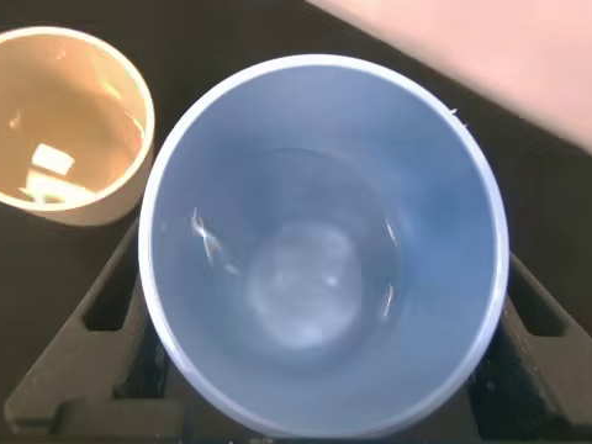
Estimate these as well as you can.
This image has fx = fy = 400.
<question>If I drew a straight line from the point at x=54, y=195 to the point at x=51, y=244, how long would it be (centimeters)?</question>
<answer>About 3 centimeters.</answer>
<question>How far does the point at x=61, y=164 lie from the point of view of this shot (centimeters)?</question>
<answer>Somewhere near 24 centimeters.</answer>
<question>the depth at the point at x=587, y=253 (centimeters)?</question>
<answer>Its depth is about 36 centimeters.</answer>
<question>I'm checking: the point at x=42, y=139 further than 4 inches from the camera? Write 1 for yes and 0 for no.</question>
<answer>1</answer>
